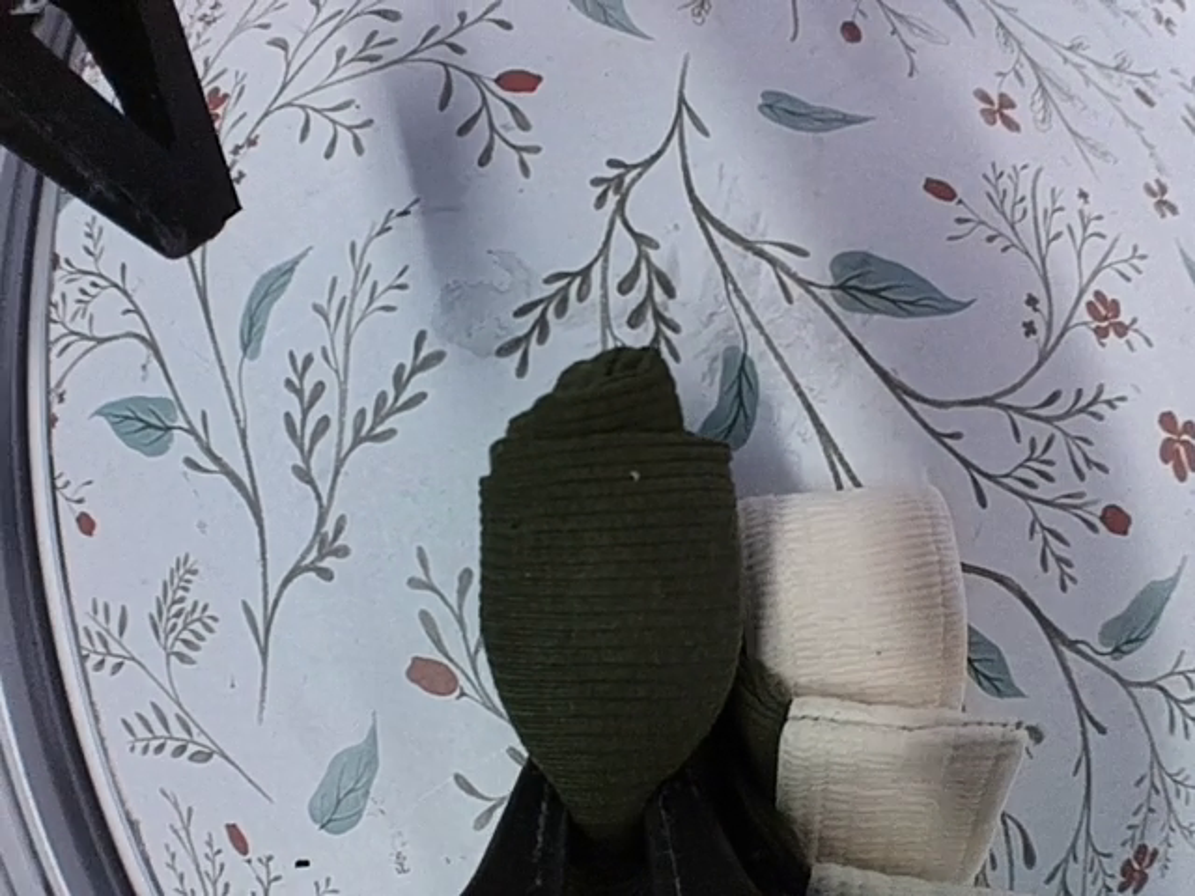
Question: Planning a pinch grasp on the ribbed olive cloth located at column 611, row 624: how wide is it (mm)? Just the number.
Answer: 35

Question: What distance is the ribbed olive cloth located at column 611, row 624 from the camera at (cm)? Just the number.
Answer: 7.6

